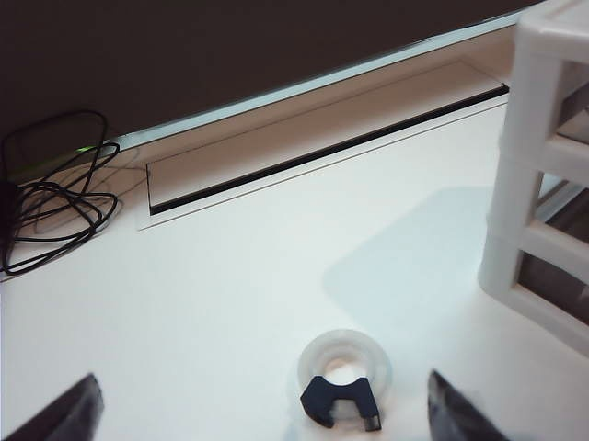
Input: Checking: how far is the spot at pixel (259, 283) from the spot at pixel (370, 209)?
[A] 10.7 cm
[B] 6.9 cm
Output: [A] 10.7 cm
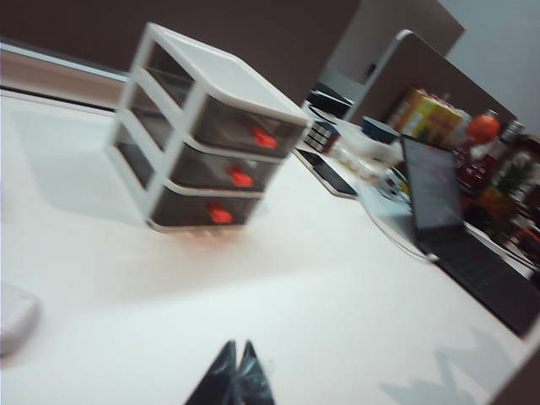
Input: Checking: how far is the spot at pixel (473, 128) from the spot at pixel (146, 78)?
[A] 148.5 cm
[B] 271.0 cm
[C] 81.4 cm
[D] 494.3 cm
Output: [C] 81.4 cm
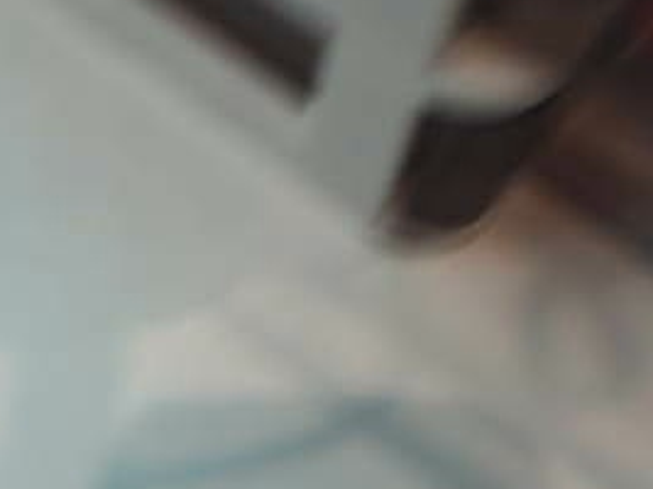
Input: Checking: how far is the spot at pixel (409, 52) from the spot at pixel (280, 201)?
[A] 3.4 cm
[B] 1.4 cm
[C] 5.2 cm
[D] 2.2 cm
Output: [C] 5.2 cm
